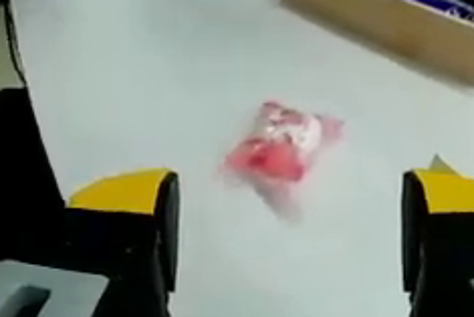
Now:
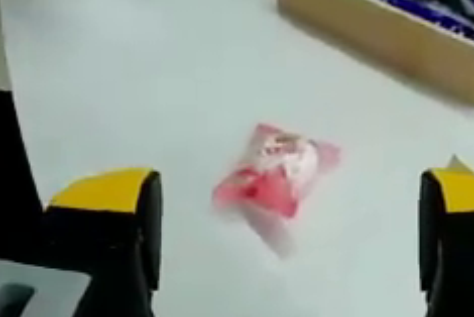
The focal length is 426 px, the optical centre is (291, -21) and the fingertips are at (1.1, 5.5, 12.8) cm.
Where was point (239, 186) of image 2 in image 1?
[247, 154]
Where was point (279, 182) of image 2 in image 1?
[285, 149]
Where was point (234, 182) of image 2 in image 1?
[243, 151]
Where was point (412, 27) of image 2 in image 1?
[410, 11]
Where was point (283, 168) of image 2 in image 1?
[289, 136]
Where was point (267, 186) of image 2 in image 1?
[274, 154]
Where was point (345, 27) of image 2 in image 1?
[346, 13]
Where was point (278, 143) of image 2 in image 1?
[283, 116]
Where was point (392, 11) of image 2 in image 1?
out of view
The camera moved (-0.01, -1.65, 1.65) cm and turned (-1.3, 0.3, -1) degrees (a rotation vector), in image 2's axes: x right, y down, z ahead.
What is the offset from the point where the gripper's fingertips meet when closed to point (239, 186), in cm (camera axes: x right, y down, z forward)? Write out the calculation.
Same point in image 1: (247, 154)
Lens distortion: too large to triangulate
Depth by eye ≈ 19.0 cm
Right of the camera ≈ -2.6 cm
Down from the camera ≈ 10.1 cm
Offset = (right, down, depth) - fingertips = (-2.6, 10.1, 19.0) - (1.1, 5.5, 12.8) = (-3.7, 4.6, 6.2) cm
Is that point where the fingertips would close? no
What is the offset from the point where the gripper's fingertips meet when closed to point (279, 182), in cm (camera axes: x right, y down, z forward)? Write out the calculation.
Same point in image 1: (285, 149)
Lens distortion: too large to triangulate
Depth by eye ≈ 18.7 cm
Right of the camera ≈ -0.6 cm
Down from the camera ≈ 9.7 cm
Offset = (right, down, depth) - fingertips = (-0.6, 9.7, 18.7) - (1.1, 5.5, 12.8) = (-1.7, 4.2, 5.9) cm
Is that point where the fingertips would close? no
